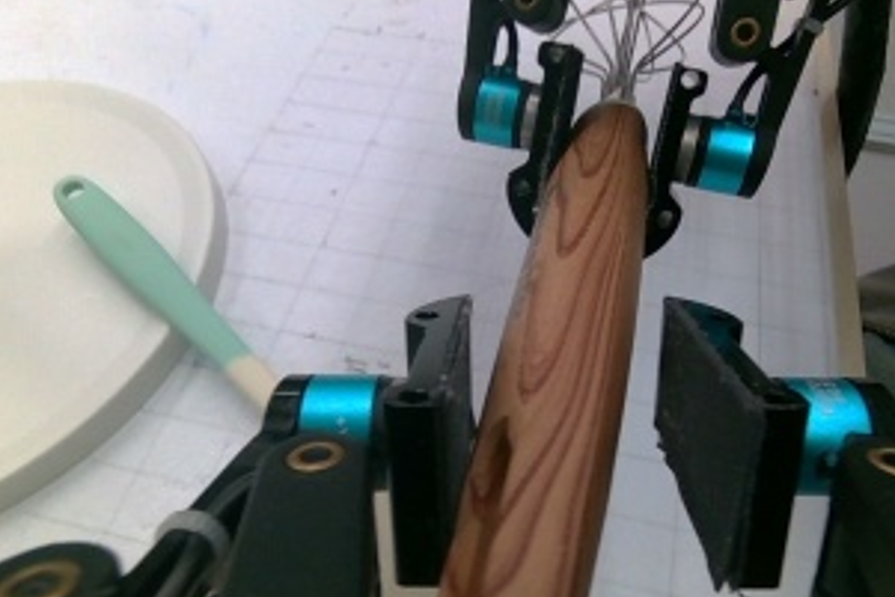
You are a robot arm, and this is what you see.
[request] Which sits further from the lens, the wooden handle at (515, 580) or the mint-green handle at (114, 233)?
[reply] mint-green handle
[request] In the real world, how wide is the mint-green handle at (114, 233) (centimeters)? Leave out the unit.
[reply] 1.7
